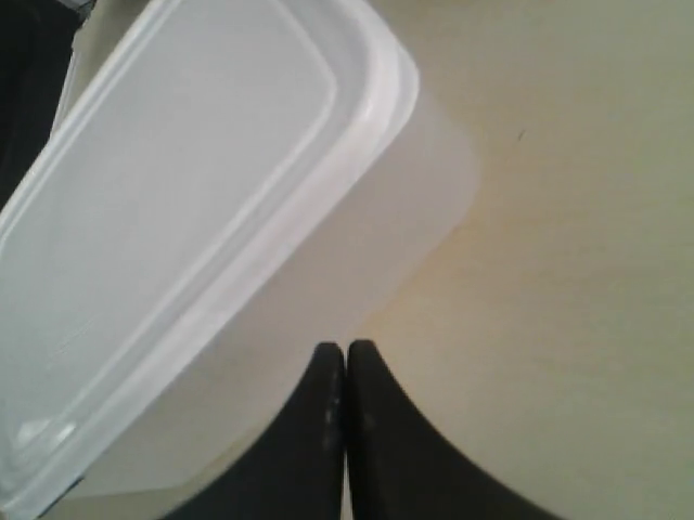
1. how far is the white plastic container seen at (254, 170) off the gripper centerline, left or right? A rough figure will do.
Left 1 inch.
2. Depth of the white plastic container seen at (254, 170) from the viewer? A rough figure will do.
About 6 inches.
